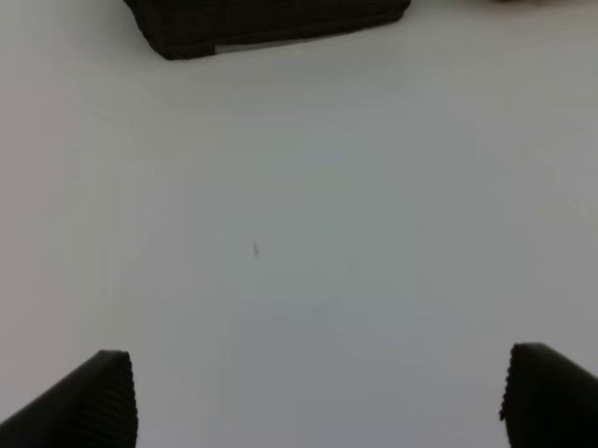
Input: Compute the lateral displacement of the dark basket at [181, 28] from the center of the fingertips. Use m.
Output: 0.099 left
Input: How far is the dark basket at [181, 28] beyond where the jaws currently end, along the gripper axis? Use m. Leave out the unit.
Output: 0.383
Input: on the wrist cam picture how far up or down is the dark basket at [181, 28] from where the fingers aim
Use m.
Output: 0.044 up
